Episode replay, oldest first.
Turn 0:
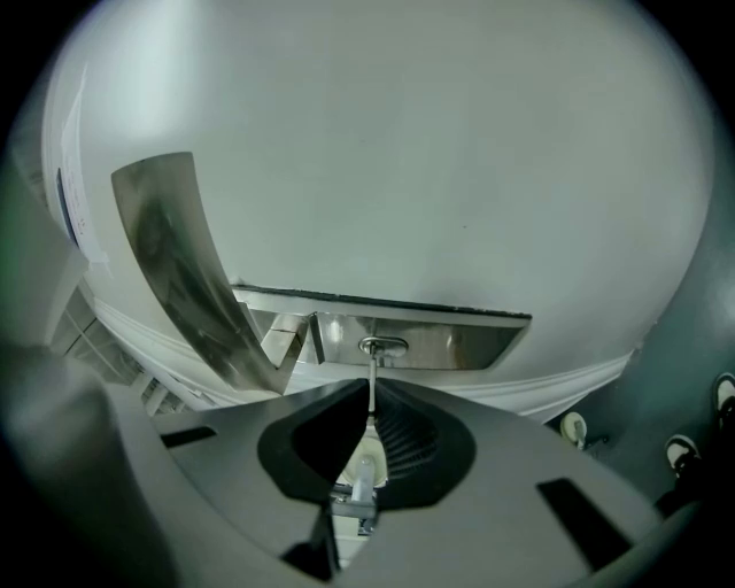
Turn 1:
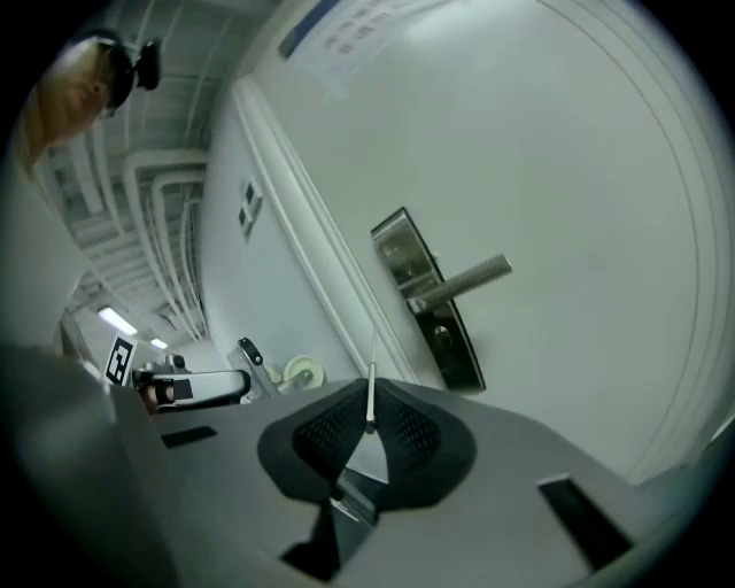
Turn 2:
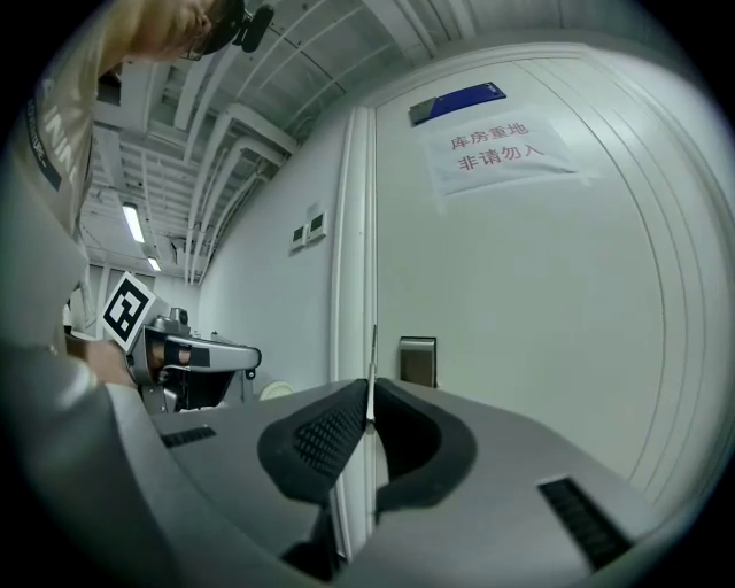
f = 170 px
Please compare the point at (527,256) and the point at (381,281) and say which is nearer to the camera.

That's the point at (527,256).

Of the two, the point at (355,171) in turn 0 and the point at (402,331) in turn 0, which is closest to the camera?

Pretty sure it's the point at (355,171) in turn 0.

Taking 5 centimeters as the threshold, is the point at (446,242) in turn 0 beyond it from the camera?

yes

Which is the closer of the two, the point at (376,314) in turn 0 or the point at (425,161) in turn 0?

The nearer one is the point at (425,161) in turn 0.

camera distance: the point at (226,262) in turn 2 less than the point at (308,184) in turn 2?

no

